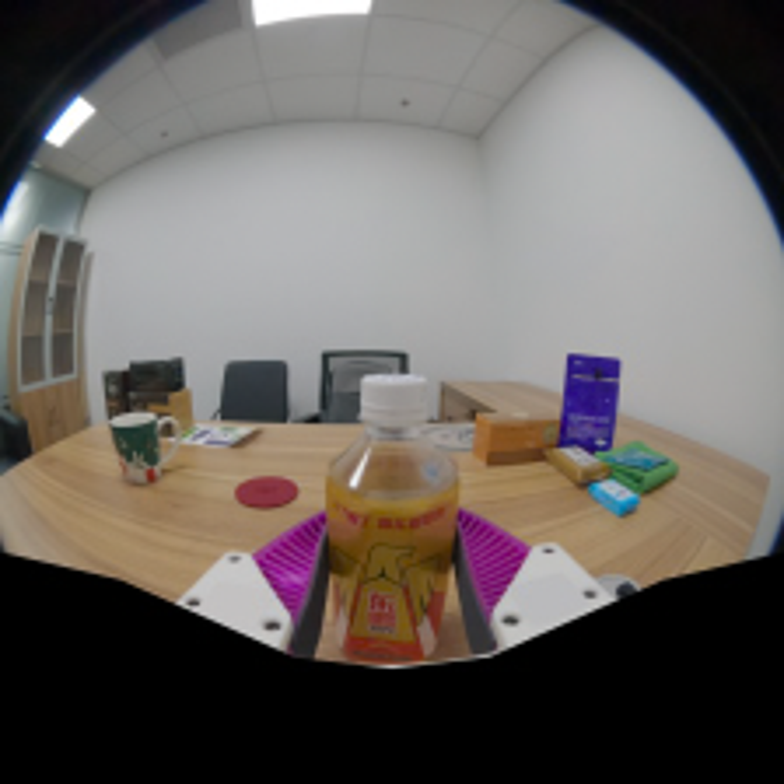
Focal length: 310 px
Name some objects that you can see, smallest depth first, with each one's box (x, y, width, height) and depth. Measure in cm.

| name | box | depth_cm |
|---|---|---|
| blue small packet | [588, 480, 52, 38] | 30.0 |
| red round coaster | [234, 476, 64, 32] | 36.4 |
| tan small box | [546, 448, 66, 38] | 38.5 |
| tan small box | [472, 413, 88, 53] | 48.5 |
| purple pouch | [560, 354, 60, 101] | 49.8 |
| black office chair | [301, 350, 109, 74] | 132.2 |
| black office chair | [214, 360, 76, 64] | 147.0 |

